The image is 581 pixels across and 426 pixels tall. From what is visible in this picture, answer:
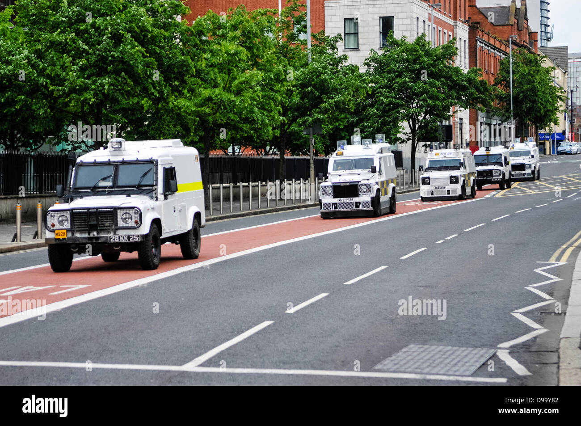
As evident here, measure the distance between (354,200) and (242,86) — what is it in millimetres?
7227

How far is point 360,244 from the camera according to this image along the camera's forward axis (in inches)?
795

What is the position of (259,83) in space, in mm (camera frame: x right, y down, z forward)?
(-1345, -5694, 37188)

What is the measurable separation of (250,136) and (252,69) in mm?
3800

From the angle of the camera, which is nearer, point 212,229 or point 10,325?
point 10,325

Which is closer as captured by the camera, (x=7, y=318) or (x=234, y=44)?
(x=7, y=318)

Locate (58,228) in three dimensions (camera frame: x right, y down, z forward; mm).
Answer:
(-4174, 273, 15219)

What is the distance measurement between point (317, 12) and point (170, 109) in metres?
43.0

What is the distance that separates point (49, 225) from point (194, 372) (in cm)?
852

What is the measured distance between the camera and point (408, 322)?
1004 centimetres

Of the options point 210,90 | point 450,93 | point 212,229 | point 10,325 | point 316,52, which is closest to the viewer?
point 10,325

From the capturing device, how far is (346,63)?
242ft

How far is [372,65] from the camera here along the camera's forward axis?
204 ft

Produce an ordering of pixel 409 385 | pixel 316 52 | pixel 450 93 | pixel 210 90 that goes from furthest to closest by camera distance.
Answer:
pixel 450 93 → pixel 316 52 → pixel 210 90 → pixel 409 385

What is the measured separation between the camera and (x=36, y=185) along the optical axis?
105 ft

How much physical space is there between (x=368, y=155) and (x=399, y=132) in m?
26.2

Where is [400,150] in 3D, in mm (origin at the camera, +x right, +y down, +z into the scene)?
(9126, -5183, 70125)

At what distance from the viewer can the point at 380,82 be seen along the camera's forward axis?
57656 millimetres

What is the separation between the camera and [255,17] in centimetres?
4288

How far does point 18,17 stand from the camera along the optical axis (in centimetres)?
2967

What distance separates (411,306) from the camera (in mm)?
11094
